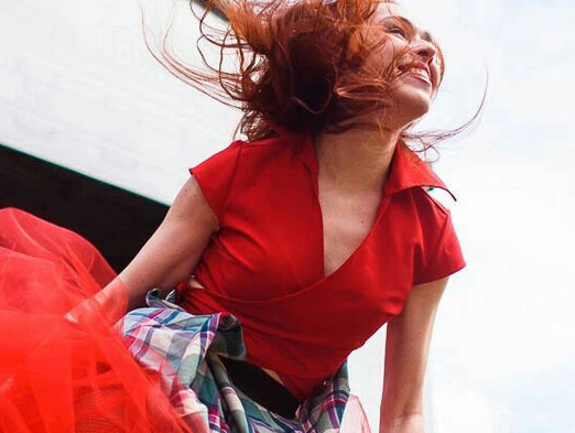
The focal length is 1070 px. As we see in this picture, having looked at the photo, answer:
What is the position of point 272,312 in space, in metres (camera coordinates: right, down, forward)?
(-0.02, 0.15, 1.64)

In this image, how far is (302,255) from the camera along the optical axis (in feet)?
5.39

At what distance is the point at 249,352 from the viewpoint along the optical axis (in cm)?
164

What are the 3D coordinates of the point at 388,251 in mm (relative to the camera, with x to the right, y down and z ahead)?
(162, 57, 1726)

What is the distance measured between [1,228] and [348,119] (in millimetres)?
593

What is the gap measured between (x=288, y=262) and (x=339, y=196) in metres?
0.18

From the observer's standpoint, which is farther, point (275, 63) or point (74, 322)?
point (275, 63)

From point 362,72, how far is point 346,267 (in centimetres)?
34

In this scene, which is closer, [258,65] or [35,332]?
[35,332]

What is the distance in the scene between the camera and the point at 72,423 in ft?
4.41

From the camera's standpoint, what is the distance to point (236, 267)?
165cm

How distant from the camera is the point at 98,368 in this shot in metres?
1.42

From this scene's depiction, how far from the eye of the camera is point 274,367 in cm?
165

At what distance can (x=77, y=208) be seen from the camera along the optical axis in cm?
702

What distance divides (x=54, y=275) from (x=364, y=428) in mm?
550

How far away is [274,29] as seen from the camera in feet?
5.94

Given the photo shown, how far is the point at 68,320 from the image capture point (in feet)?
4.72

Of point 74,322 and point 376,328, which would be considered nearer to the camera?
point 74,322

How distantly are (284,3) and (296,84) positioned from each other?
14 centimetres

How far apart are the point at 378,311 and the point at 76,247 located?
0.49 m

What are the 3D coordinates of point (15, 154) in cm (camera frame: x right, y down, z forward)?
(-138, -31, 539)
